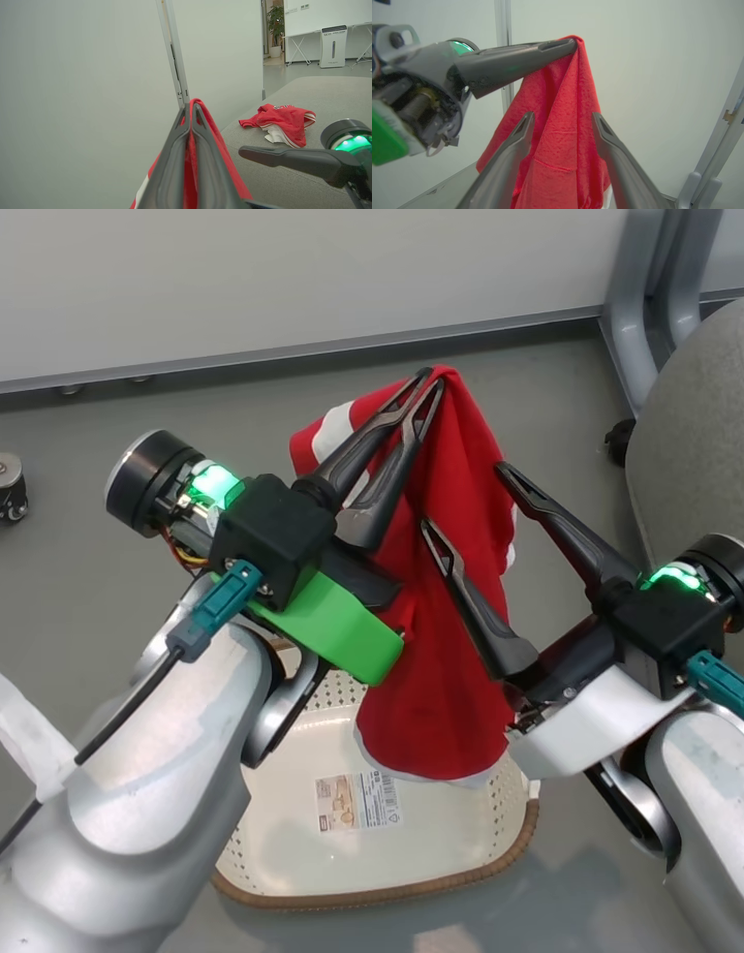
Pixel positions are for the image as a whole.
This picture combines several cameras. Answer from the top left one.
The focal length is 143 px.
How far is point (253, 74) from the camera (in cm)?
123.9
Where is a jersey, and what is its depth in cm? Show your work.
Position in the image: (286, 122)
Endpoints: (270, 142), (281, 105)
Apparent span = √((281 - 270)² + (142 - 105)²) = 39 px
Real span ≈ 12.4 cm
Depth = focal length · real span / apparent span = 143 · 12.4 / 39 = 45.5 cm
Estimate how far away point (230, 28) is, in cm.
96.4
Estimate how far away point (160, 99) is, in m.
0.68
